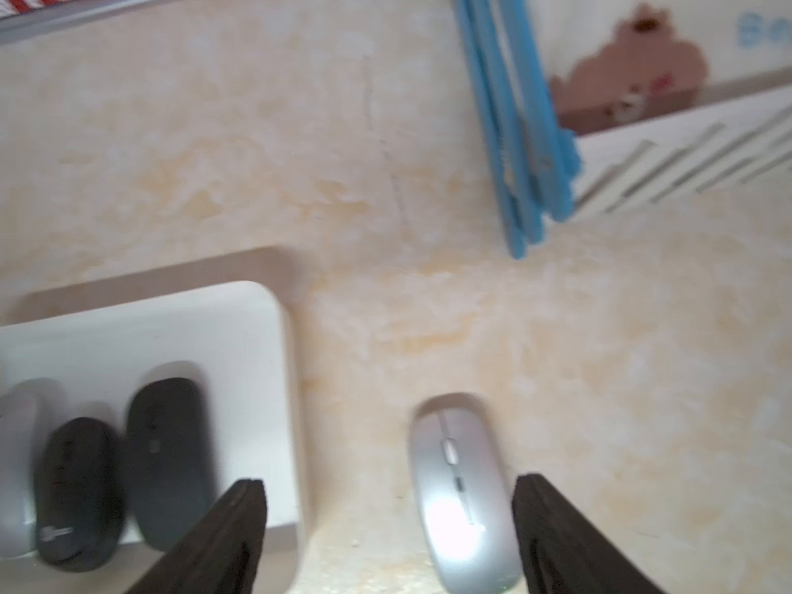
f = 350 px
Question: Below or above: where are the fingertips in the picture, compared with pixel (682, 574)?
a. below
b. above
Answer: b

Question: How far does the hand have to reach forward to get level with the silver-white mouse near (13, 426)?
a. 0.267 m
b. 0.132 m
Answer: b

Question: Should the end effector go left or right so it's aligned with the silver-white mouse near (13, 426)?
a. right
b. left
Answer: b

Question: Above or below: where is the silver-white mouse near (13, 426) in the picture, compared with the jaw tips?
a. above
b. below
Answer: a

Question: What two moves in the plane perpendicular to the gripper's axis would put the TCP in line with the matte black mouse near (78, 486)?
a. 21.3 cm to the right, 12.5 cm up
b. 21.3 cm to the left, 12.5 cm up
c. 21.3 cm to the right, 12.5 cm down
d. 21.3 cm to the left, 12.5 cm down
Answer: d

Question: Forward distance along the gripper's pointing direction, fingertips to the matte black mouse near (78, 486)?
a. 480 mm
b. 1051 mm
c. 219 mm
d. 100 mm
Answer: d

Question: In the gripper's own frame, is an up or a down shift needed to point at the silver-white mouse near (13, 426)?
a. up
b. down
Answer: b

